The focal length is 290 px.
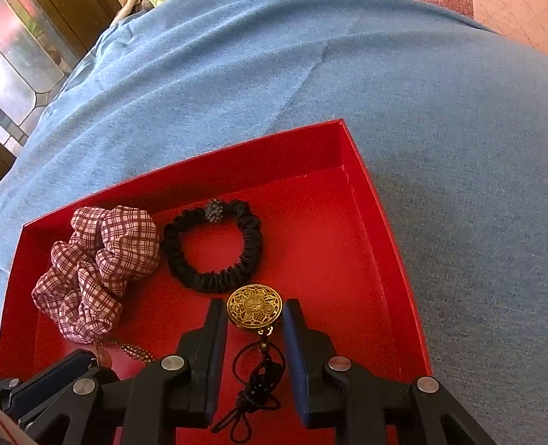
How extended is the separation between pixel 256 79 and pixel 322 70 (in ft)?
0.190

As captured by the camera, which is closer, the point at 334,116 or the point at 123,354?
the point at 123,354

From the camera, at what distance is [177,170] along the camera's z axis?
0.504 feet

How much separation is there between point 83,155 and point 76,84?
291 millimetres

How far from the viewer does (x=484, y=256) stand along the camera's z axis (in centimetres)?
12.2

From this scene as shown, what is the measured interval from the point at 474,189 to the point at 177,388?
17.4cm

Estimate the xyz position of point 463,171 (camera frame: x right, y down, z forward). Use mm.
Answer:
(116, -31, 149)

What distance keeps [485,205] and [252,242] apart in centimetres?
13.4

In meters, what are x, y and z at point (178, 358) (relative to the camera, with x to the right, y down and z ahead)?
(-0.028, 0.040, 0.076)

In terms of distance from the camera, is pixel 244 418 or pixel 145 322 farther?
pixel 145 322

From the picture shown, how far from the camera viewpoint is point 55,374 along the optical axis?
96 mm

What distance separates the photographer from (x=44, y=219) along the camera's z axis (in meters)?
0.164

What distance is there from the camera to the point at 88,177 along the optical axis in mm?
220

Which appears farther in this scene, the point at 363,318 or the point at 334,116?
the point at 334,116

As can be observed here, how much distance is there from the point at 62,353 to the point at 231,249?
0.135 metres

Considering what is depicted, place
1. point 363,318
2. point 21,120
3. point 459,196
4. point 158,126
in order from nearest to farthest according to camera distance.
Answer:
1. point 363,318
2. point 459,196
3. point 158,126
4. point 21,120

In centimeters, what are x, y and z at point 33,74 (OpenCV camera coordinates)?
(-67.6, -43.6, 54.2)

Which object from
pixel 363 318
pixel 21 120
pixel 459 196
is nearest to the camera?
pixel 363 318

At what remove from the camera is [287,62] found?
236 mm

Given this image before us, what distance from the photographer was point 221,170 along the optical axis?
0.159m

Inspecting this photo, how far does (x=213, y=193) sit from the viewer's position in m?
0.170

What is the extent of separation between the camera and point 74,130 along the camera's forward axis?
0.873 ft

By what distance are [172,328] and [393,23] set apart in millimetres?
351
